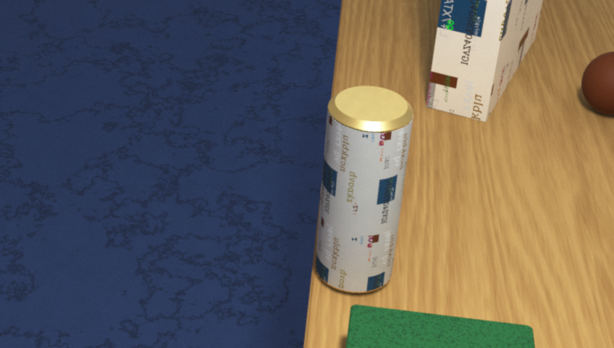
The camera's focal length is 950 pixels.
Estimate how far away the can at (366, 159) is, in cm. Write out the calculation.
Physical size ≈ 13.8 cm
Edges: (356, 292), (372, 86)
Apparent size = √((372 - 356)² + (292 - 86)²) = 207 px
Depth = focal length × physical size / apparent size = 950 × 13.8 / 207 = 63.3 cm
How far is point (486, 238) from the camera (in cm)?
70.1
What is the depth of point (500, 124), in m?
0.843
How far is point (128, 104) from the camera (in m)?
2.132
